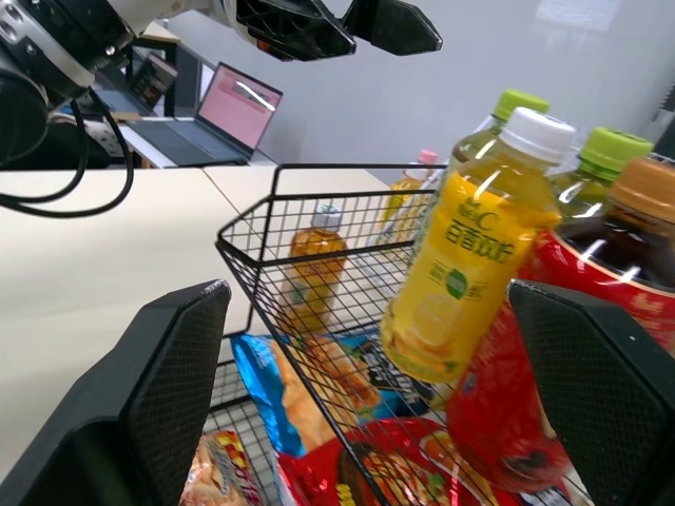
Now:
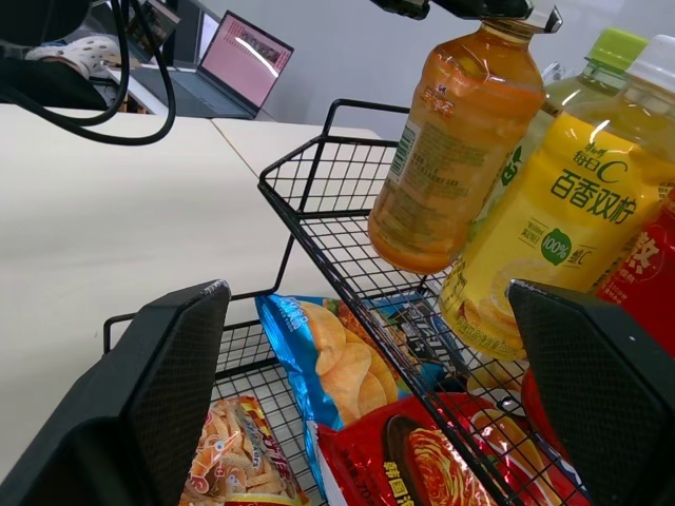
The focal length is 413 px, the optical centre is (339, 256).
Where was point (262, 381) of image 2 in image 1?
[242, 415]
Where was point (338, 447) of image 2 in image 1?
[295, 473]
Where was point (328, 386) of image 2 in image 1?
[292, 417]
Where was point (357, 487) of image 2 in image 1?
out of view
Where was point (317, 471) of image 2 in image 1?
[278, 496]
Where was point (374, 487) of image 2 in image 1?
out of view
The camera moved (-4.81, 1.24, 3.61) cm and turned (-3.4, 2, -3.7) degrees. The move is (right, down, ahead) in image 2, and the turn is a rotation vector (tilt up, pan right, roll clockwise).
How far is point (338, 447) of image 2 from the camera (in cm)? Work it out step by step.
Same point in image 1: (295, 473)
Lens distortion: small
With the camera's turn undone = (295, 473) rotated by (3.4, -2, 3.7) degrees = (269, 440)
Shift in x = 269 - 338 = -69 px
Pixels from centre = 269 - 339 = -70 px
Depth = (focal length * move right - pixels from centre * move ahead) / shift = (413 * (-4.81) - (-70) * 3.61) / (-69) = (-1986.53 - (-252.7)) / (-69) = -1733.83 / (-69) = 25.1 cm
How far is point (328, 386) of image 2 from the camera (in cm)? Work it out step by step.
Same point in image 1: (292, 417)
Lens distortion: small
With the camera's turn undone = (292, 417) rotated by (3.4, -2, 3.7) degrees = (269, 386)
Shift in x = 269 - 328 = -59 px
Pixels from centre = 269 - 339 = -70 px
Depth = (focal length * move right - pixels from centre * move ahead) / shift = (413 * (-4.81) - (-70) * 3.61) / (-59) = (-1986.53 - (-252.7)) / (-59) = -1733.83 / (-59) = 29.4 cm
